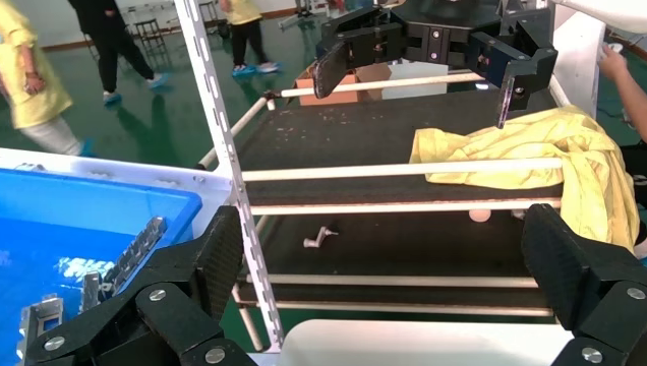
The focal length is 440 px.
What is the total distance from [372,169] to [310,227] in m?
0.66

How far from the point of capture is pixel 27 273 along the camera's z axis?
54.3 cm

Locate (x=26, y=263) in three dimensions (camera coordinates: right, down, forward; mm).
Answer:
(-360, 99, 559)

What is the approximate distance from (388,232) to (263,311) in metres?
0.92

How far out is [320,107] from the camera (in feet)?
6.14

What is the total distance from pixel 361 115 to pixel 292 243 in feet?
1.83

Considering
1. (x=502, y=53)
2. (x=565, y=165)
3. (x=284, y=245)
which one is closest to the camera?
(x=502, y=53)

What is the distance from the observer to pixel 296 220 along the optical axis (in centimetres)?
184.3

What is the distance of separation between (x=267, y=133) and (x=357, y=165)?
491 millimetres

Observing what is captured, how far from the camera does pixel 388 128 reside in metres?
1.53

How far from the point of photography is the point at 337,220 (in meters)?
1.80

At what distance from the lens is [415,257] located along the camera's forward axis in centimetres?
151.0

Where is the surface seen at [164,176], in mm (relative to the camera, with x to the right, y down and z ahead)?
(-245, -10, 704)

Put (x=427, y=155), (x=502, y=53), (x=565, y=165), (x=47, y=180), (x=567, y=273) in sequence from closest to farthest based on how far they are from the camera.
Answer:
(x=567, y=273), (x=502, y=53), (x=47, y=180), (x=565, y=165), (x=427, y=155)

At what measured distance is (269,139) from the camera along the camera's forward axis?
1622mm

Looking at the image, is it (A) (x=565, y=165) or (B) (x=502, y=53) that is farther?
(A) (x=565, y=165)

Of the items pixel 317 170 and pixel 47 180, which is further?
pixel 317 170

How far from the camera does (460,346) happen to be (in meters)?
0.73

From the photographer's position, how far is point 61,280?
1.751ft

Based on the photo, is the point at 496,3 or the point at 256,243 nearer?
the point at 496,3

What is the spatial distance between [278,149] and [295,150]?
6.4 centimetres

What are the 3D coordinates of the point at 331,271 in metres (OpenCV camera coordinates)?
(0.028, 0.308, 1.524)

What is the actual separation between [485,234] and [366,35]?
1.42 meters
